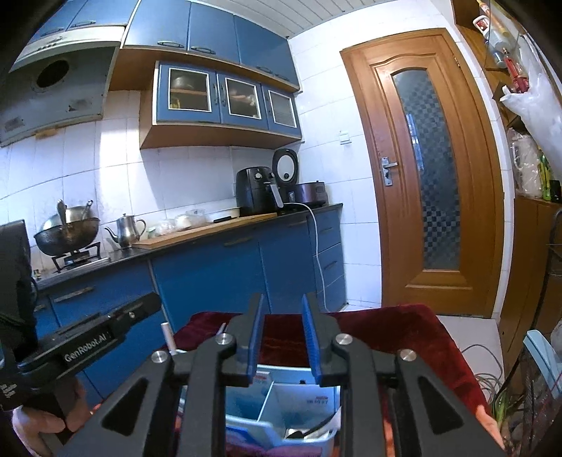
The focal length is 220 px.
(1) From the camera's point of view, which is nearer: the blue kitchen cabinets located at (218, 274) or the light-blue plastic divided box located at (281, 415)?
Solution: Going with the light-blue plastic divided box.
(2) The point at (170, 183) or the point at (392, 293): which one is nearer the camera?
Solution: The point at (170, 183) is in front.
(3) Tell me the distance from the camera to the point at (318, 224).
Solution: It's 1278 mm away.
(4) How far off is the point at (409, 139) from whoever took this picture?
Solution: It's roughly 1010 mm from the lens.
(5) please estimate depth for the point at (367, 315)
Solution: Roughly 412 mm.
